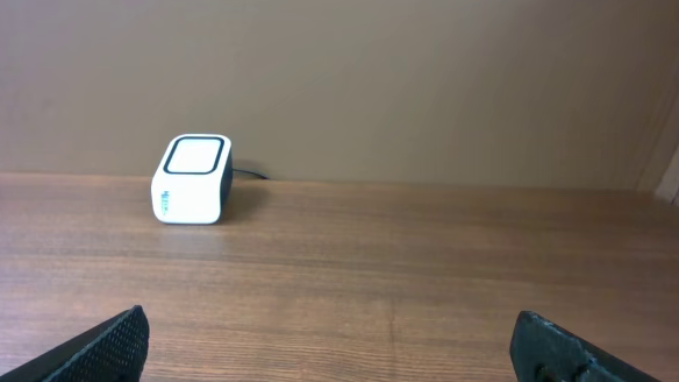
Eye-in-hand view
Depth-wise, of the spot at (472,245) and the spot at (529,27), the nearer is the spot at (472,245).
Seen from the camera, the spot at (22,356) lies at a depth of 12 in.
Relative to the camera, the spot at (61,261) sits at a depth of 16 in.
The spot at (464,268) lies at roughly 17 in from the camera.
From the lens, the spot at (499,354) is about 13 in away.
